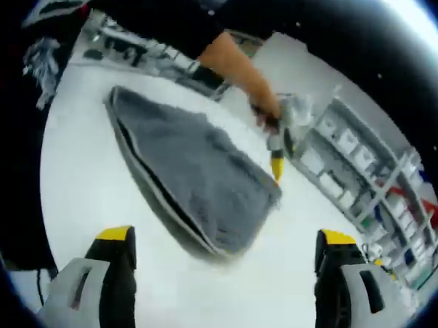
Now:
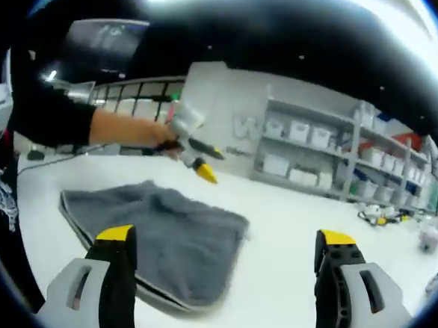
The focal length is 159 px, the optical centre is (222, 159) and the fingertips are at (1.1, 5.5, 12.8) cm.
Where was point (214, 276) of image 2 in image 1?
[242, 225]
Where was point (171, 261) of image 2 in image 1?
[208, 194]
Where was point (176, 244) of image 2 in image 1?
[216, 180]
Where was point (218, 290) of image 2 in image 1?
[242, 242]
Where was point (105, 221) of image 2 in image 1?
[151, 129]
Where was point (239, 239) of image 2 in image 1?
[271, 203]
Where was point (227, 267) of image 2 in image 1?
[255, 223]
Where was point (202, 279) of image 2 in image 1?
[232, 224]
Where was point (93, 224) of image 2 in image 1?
[138, 127]
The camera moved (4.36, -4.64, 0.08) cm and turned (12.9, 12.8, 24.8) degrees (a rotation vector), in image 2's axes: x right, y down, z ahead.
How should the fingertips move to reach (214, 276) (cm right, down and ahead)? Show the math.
Match in image 1: (242, 225)
Lens distortion: too large to triangulate
Estimated depth ≈ 18.6 cm
Right of the camera ≈ -1.3 cm
Down from the camera ≈ 17.1 cm
From the fingertips = (right, down, depth) - fingertips = (-1.3, 17.1, 18.6) - (1.1, 5.5, 12.8) = (-2.4, 11.6, 5.8) cm
Between the fingers? no
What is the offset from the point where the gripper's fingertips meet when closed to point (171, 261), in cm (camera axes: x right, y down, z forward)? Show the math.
Match in image 1: (208, 194)
Lens distortion: too large to triangulate
Estimated depth ≈ 19.5 cm
Right of the camera ≈ -7.8 cm
Down from the camera ≈ 15.6 cm
From the fingertips = (right, down, depth) - fingertips = (-7.8, 15.6, 19.5) - (1.1, 5.5, 12.8) = (-8.9, 10.1, 6.7) cm
Between the fingers? no
